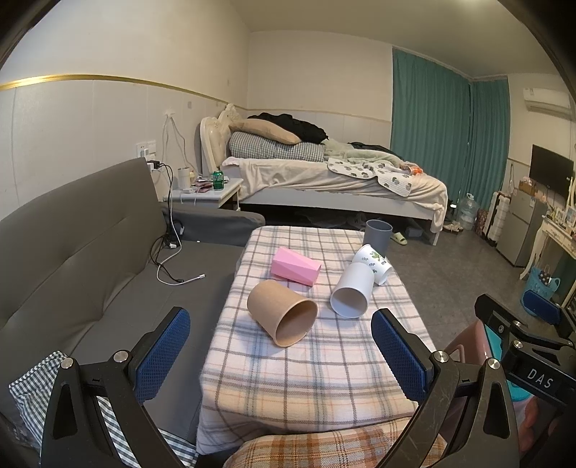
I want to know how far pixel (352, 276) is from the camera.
39 centimetres
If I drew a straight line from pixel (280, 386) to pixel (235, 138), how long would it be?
195 centimetres
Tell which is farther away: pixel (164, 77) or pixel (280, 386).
pixel (164, 77)
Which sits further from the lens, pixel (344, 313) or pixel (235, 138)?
pixel (235, 138)
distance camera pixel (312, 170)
162 centimetres
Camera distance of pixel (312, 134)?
179 centimetres
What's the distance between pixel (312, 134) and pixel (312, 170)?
45 centimetres
